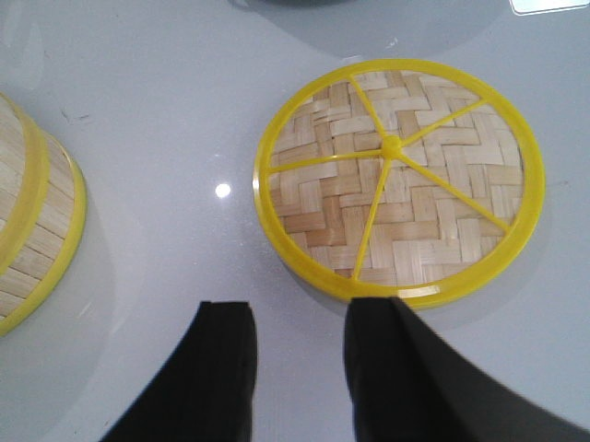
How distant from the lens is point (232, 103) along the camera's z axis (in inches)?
17.00

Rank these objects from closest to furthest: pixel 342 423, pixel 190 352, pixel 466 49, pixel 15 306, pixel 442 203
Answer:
pixel 190 352 → pixel 342 423 → pixel 442 203 → pixel 15 306 → pixel 466 49

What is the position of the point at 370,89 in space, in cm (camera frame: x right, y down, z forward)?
(6.5, -10.1, 38.0)

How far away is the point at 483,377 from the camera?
7.3 centimetres

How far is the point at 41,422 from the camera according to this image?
0.330 m

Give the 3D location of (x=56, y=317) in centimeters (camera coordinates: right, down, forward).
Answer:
(-18.6, 8.5, 36.3)

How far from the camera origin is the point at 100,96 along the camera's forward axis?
18.05 inches

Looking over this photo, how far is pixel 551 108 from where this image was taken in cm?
38.2

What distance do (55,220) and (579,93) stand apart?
441 mm

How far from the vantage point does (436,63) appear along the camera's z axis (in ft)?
1.372

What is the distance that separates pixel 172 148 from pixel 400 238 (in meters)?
0.224

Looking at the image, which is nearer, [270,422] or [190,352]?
[190,352]

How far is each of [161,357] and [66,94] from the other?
0.293m

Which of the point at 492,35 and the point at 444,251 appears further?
the point at 492,35

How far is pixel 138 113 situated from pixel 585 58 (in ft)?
1.338

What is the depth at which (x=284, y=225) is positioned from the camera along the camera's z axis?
347 mm

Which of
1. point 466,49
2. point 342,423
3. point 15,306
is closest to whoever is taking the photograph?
point 342,423

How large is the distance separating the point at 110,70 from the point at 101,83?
0.018 m

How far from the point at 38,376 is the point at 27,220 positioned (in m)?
0.118

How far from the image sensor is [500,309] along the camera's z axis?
1.046 ft

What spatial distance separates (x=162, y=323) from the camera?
1.144 ft

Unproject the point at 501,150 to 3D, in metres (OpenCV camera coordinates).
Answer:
(0.156, -0.045, 0.342)

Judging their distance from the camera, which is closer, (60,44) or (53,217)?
(53,217)
